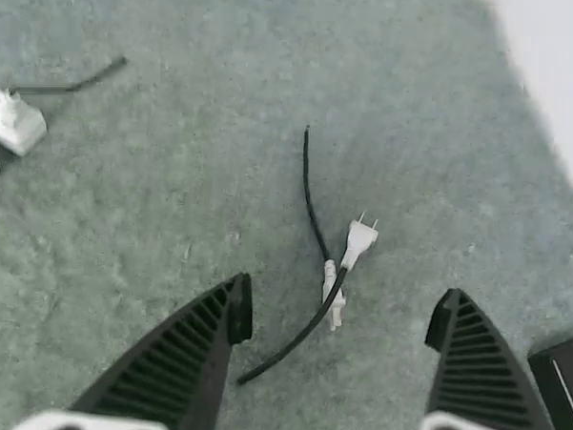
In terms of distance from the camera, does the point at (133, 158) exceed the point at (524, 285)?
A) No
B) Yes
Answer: A)
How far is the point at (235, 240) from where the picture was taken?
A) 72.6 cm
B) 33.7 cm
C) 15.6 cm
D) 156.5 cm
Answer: B)
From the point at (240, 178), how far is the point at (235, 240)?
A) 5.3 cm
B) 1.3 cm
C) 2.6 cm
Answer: A)
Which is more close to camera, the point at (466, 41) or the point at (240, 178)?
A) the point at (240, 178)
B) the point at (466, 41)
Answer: A)
